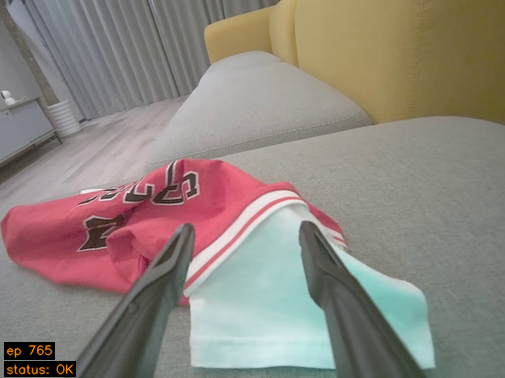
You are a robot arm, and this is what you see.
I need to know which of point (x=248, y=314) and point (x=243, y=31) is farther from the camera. point (x=243, y=31)
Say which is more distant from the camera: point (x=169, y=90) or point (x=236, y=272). point (x=169, y=90)
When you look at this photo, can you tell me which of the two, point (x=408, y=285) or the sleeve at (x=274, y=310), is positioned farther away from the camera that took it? the sleeve at (x=274, y=310)
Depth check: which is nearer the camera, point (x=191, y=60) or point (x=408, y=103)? point (x=408, y=103)
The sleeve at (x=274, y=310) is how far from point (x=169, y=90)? approx. 383.2 centimeters
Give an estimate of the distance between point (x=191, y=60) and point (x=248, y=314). approx. 373.5 centimeters
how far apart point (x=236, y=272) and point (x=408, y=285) approx. 9.7 centimeters
